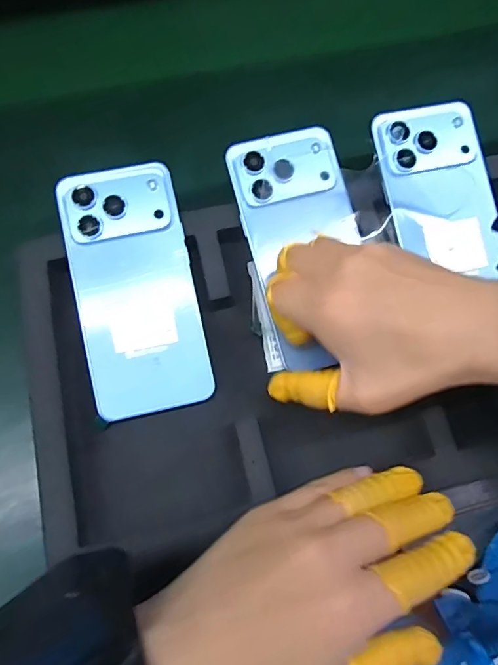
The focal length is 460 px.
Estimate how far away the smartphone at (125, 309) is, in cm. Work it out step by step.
Edge pixels: (112, 168), (160, 412)
Physical span parallel to the image plane ≈ 16.4 cm
Apparent span = √((160 - 112)² + (412 - 168)²) = 249 px
Distance = focal length × physical span / apparent span = 460 × 16.4 / 249 = 30.3 cm
